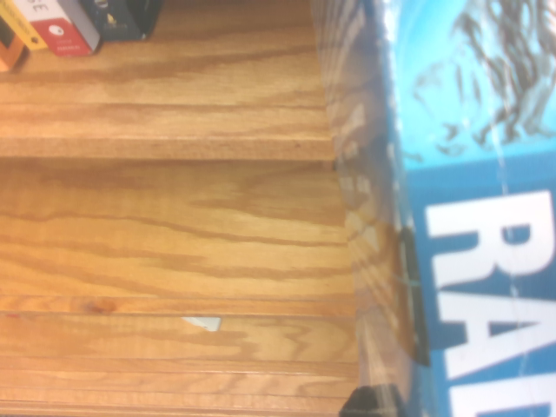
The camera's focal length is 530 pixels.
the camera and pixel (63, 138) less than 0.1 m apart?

No

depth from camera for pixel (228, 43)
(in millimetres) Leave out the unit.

260

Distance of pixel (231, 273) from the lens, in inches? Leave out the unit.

20.9

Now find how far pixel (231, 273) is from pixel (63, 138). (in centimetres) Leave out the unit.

31.0

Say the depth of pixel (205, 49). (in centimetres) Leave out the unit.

25.9

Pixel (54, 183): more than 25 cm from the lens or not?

Yes

